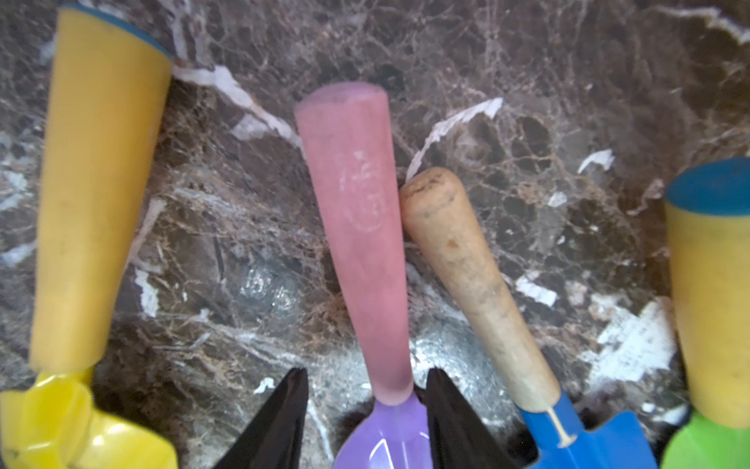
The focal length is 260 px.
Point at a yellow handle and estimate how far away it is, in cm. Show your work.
Pixel: (110, 70)
Edge pixels: (77, 371), (117, 24)
Size in pixels = √((117 − 77)² + (371 − 24)²) = 349 px
Physical size ≈ 10.0 cm
Distance = focal length × physical size ÷ size in pixels = 260 × 10.0 ÷ 349 = 7.4 cm
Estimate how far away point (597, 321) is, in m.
0.109
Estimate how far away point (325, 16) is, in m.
0.088
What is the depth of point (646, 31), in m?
0.088
